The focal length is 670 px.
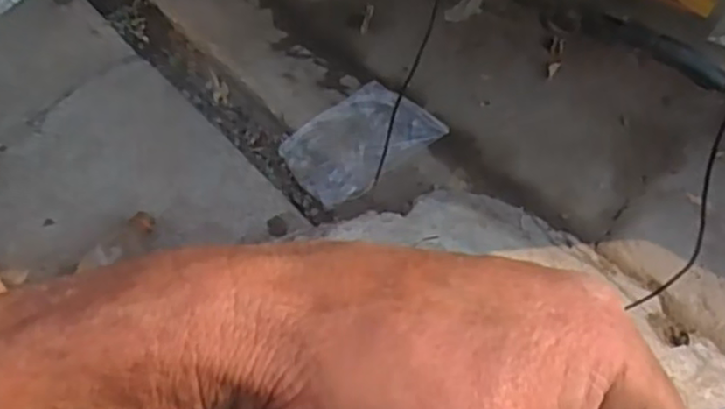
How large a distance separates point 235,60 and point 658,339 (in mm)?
757

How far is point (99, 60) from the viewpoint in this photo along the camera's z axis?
1.143 m

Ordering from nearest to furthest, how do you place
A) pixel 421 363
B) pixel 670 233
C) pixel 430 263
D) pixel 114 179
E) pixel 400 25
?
pixel 421 363 < pixel 430 263 < pixel 670 233 < pixel 114 179 < pixel 400 25

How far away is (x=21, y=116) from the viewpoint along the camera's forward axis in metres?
1.071

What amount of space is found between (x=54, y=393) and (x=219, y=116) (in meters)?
0.990

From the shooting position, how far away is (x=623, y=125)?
3.246ft

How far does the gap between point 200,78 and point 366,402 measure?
107.1cm

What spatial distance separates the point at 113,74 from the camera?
3.669 ft

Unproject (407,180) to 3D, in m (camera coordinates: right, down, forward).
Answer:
(0.061, -0.032, 0.919)

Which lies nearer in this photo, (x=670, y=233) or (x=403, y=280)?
(x=403, y=280)

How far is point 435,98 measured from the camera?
102.2 centimetres

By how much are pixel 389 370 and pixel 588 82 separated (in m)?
0.983

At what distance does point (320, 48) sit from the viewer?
111.5 centimetres

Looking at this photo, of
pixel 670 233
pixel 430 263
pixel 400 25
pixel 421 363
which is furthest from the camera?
pixel 400 25

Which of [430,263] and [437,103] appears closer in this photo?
[430,263]

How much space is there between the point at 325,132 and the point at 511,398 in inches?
34.08

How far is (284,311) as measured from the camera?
0.144 m

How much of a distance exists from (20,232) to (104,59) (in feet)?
1.127

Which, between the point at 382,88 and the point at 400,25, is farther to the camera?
the point at 400,25

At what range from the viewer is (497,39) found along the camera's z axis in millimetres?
1104

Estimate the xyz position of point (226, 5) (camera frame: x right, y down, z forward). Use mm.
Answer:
(-237, -347, 1181)

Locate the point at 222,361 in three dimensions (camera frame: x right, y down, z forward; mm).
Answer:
(-29, 33, 141)

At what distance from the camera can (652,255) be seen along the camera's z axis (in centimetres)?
85.9
